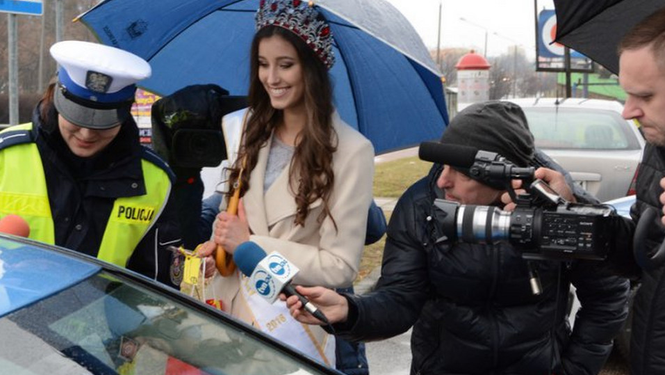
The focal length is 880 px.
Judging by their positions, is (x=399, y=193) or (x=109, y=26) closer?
(x=109, y=26)

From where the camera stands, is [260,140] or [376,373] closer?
[260,140]

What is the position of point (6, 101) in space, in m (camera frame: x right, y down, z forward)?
(-14.17, -3.72, 37.90)

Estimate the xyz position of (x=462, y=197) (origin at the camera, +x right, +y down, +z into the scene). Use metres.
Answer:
(0.37, 0.03, 2.49)

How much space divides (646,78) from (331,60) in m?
1.19

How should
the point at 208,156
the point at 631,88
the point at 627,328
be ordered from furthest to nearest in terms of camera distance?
the point at 627,328 > the point at 208,156 > the point at 631,88

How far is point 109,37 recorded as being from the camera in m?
3.54

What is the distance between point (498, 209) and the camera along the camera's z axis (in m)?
2.18

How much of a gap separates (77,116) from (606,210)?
1560 mm

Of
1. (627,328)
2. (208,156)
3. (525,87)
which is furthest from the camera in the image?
(525,87)

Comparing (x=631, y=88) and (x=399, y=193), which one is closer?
(x=631, y=88)

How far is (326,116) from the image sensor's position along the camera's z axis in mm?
2917

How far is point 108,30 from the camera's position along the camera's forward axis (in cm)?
352

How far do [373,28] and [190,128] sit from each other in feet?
3.13

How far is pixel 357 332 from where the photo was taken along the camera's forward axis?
2.49 metres

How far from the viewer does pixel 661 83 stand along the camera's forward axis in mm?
2105

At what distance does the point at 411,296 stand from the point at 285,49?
930mm

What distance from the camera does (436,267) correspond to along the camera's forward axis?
254 cm

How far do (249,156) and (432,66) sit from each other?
72cm

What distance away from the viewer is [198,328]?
6.33ft

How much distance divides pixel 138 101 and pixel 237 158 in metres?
3.71

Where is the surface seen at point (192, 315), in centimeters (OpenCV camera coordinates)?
(-31, 28, 195)

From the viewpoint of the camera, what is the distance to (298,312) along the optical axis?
234cm
